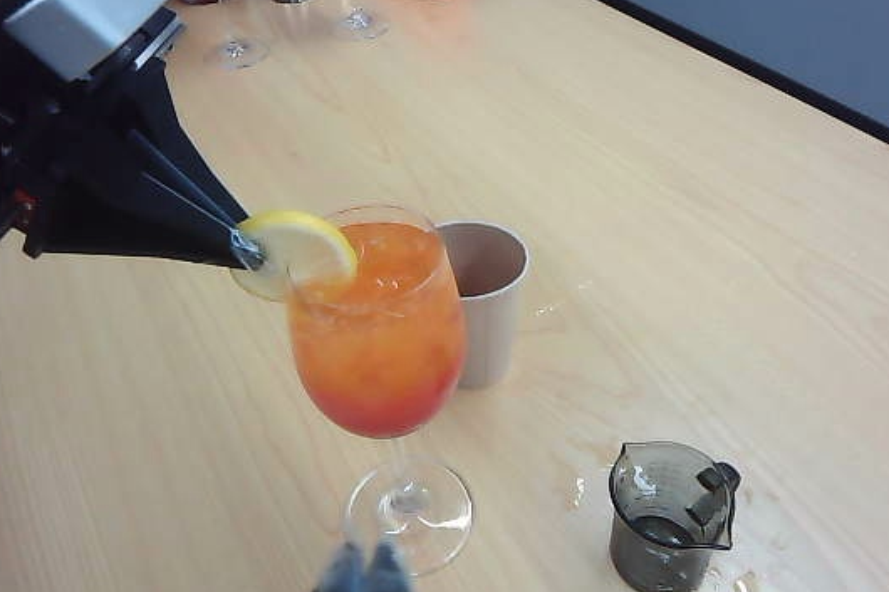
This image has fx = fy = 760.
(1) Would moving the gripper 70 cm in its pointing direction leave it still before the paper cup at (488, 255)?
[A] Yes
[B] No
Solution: [B] No
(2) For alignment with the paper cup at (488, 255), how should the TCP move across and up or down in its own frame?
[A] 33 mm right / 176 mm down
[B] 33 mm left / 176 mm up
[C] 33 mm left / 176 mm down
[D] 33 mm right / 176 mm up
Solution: [A] 33 mm right / 176 mm down
